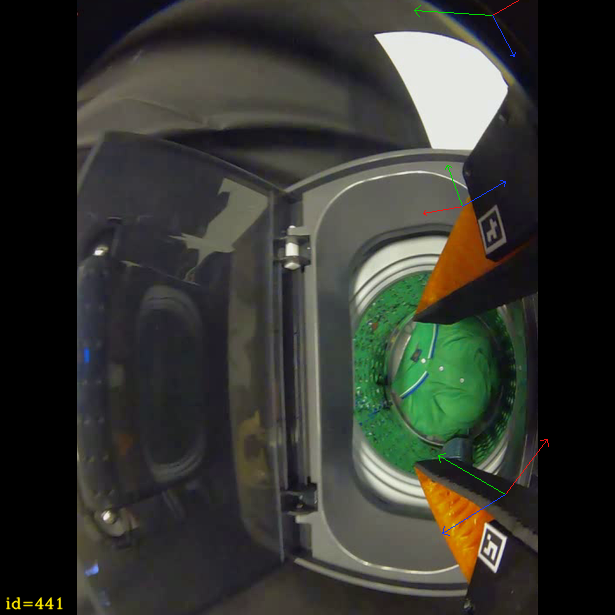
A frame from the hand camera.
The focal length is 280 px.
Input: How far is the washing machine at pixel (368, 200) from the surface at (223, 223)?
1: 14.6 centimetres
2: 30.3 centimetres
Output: 1: 14.6 centimetres
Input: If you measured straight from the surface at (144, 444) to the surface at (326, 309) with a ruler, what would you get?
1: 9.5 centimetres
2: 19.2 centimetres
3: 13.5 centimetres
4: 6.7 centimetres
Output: 2: 19.2 centimetres
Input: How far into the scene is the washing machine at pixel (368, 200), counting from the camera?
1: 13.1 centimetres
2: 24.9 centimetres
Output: 2: 24.9 centimetres
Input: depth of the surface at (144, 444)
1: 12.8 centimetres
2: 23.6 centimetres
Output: 1: 12.8 centimetres
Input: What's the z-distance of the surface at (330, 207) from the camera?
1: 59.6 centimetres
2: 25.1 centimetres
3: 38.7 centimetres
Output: 2: 25.1 centimetres
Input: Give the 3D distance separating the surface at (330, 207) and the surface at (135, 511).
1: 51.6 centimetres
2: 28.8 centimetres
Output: 2: 28.8 centimetres
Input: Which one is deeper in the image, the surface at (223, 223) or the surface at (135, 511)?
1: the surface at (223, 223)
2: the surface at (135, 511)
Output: 1: the surface at (223, 223)
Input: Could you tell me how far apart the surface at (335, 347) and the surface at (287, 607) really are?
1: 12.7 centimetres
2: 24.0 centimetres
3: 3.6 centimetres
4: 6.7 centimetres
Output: 2: 24.0 centimetres
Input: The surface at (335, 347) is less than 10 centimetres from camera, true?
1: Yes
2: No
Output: 2: No
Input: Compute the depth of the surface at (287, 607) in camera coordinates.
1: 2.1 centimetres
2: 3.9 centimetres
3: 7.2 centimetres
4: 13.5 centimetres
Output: 4: 13.5 centimetres
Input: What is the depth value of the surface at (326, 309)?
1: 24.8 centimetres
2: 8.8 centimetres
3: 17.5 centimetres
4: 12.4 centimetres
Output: 1: 24.8 centimetres
